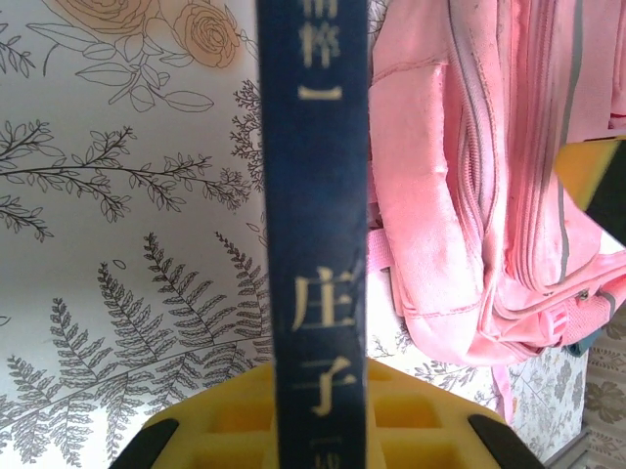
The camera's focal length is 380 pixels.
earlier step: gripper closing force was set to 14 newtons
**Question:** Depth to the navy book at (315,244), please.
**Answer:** 5 centimetres

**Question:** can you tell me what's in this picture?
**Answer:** a dark blue book spine with chinese characters is held upright by a yellow gripper, with a pink bag lying on a plant-patterned surface behind it.

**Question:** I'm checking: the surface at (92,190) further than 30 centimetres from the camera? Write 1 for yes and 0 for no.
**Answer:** 0

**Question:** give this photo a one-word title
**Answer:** book

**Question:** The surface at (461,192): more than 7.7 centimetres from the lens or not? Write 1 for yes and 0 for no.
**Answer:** 1

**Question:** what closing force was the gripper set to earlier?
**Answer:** it was set to 14 newtons.

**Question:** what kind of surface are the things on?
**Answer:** a white surface with a botanical line-art print

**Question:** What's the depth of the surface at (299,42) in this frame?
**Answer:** 4 centimetres

